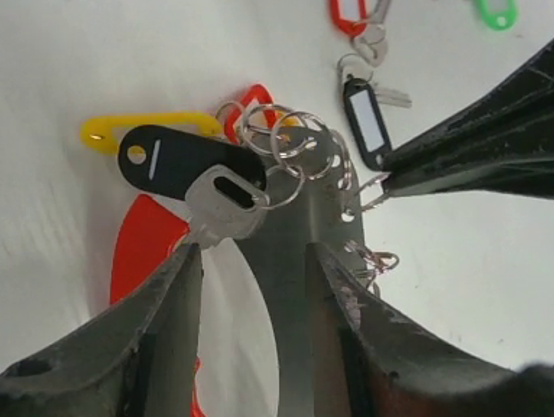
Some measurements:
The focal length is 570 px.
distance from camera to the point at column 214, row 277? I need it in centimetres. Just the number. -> 21.2
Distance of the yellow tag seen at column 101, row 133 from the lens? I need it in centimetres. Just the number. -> 19.8
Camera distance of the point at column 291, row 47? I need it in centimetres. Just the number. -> 26.1
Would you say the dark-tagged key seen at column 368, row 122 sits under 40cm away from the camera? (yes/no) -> yes
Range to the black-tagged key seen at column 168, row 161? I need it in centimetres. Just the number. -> 17.6
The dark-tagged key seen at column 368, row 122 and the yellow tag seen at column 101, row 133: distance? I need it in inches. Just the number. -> 5.5
